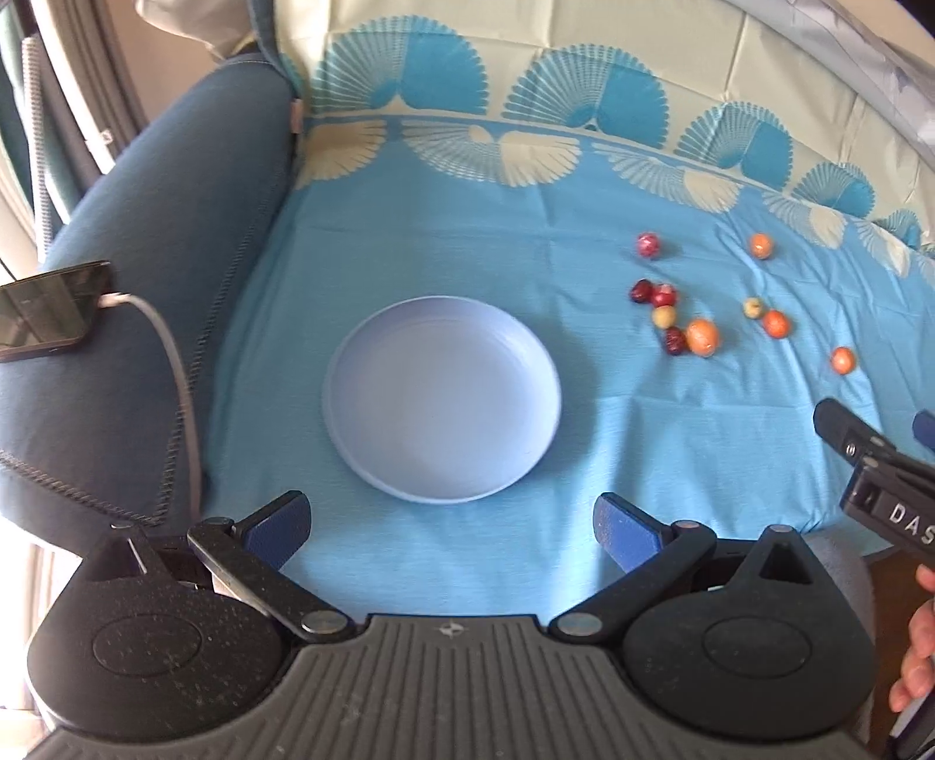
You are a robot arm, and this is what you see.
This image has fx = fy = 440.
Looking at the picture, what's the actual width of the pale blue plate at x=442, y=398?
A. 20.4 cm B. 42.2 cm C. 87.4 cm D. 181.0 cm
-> A
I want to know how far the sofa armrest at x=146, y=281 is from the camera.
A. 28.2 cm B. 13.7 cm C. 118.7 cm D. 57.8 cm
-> A
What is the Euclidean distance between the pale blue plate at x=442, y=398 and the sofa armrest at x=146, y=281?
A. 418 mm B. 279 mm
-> B
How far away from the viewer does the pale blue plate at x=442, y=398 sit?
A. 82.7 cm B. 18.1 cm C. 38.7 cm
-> C
